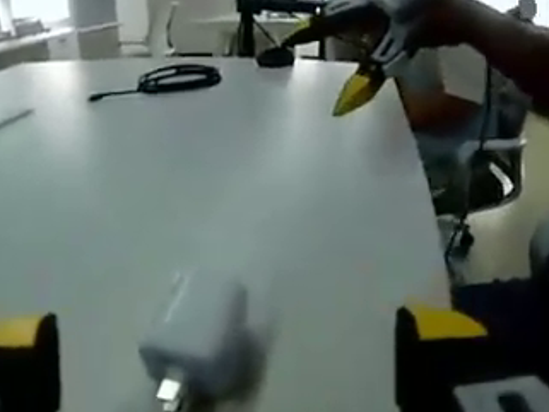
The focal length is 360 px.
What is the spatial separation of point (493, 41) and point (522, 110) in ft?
2.455

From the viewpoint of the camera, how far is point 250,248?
0.755ft

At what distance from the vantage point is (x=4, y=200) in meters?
0.258

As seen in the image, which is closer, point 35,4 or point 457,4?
point 457,4

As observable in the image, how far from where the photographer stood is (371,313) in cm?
18.4

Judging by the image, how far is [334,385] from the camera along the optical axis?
0.148m

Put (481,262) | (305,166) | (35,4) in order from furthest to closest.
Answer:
(35,4) > (481,262) > (305,166)

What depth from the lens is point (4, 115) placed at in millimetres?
464

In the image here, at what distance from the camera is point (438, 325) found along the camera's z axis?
0.103 m

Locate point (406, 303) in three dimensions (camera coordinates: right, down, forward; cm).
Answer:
(7.4, 5.6, 18.9)

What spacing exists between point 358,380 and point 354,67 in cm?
68.7

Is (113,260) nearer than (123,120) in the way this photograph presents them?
Yes

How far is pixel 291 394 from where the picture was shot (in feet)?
0.475

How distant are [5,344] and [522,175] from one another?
4.051ft

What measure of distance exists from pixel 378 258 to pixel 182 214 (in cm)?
14.1

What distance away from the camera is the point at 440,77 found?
0.863 m

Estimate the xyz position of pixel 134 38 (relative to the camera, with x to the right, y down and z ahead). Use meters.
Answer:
(-1.788, -2.150, 4.056)
